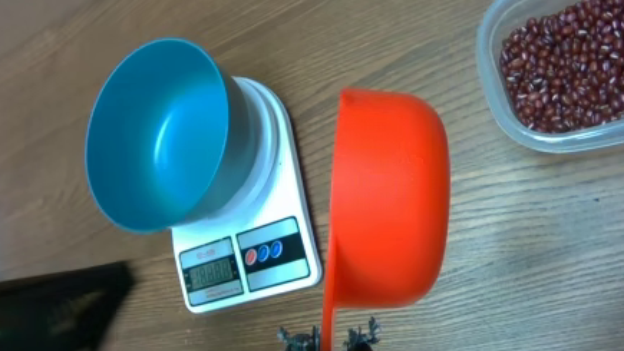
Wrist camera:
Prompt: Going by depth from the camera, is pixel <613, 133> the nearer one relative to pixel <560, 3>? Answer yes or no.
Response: Yes.

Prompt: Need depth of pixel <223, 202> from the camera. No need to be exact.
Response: 40 cm.

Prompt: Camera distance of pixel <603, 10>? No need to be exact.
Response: 30 cm.

